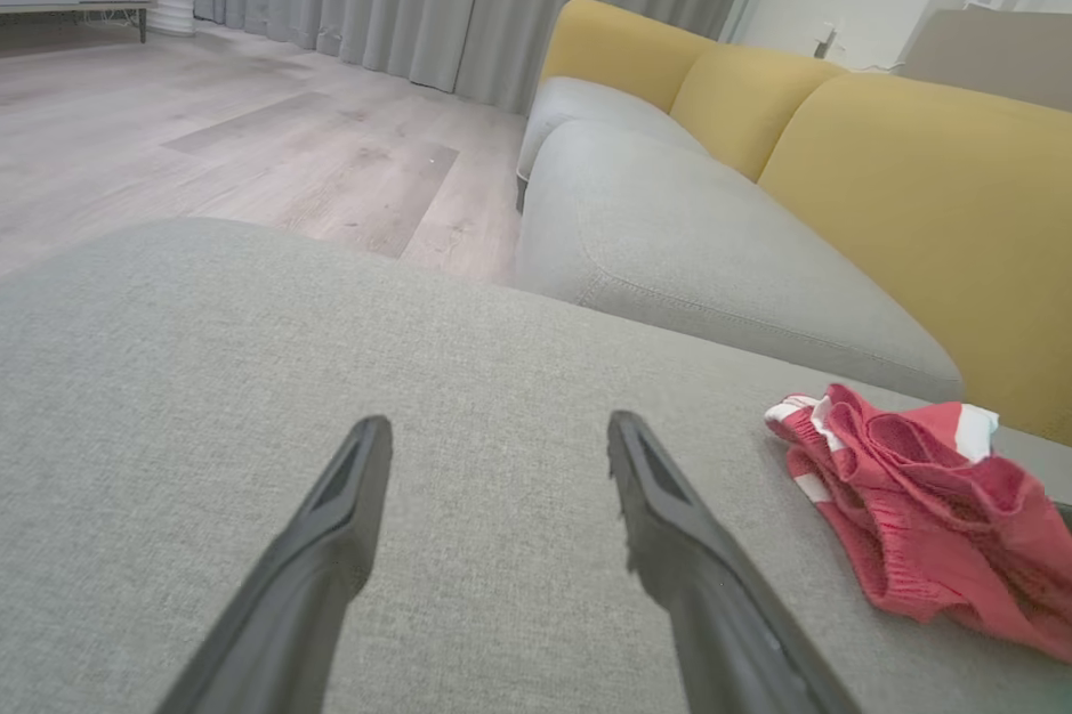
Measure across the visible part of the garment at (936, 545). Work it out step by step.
Real span ≈ 8.2 cm
Endpoints: (865, 596), (1035, 477)
Span in pixels = sqrt((1035 - 865)^2 + (596 - 477)^2) = 208 px
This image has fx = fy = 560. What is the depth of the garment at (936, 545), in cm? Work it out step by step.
Distance from the camera = focal length * real span / span in pixels = 560 * 8.2 / 208 = 22.1 cm
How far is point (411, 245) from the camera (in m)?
1.40
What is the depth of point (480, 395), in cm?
30.2
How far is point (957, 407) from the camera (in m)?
0.31
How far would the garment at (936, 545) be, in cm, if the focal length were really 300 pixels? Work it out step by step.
Distance from the camera = focal length * real span / span in pixels = 300 * 8.2 / 208 = 11.8 cm
